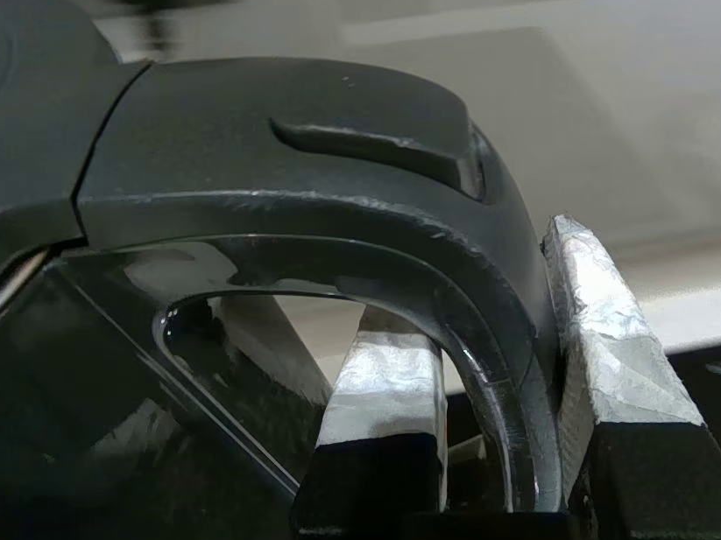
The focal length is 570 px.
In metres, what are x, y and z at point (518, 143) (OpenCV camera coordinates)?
(0.094, -0.075, 0.331)

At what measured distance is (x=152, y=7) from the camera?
0.266 metres

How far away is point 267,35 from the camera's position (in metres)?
0.278

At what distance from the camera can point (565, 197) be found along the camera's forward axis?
362 millimetres

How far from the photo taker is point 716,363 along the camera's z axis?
39.3 centimetres

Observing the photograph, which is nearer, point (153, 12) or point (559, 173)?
point (153, 12)

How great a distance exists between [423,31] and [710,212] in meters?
0.259

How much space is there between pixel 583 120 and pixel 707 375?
216 millimetres

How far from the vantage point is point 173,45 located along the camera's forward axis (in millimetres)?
278

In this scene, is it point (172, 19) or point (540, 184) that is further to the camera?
point (540, 184)

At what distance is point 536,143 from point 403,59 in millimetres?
98

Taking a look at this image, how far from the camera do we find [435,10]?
0.909 ft

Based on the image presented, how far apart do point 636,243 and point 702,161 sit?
74 millimetres

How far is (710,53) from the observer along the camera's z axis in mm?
305

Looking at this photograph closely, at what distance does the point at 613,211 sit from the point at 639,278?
0.082 meters

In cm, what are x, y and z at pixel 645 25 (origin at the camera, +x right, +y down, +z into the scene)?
(15.4, -13.3, 29.1)

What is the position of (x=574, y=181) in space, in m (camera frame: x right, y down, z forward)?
(0.138, -0.057, 0.354)

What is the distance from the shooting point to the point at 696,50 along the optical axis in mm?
303

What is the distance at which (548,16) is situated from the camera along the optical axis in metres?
0.283

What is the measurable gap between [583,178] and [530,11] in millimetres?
117
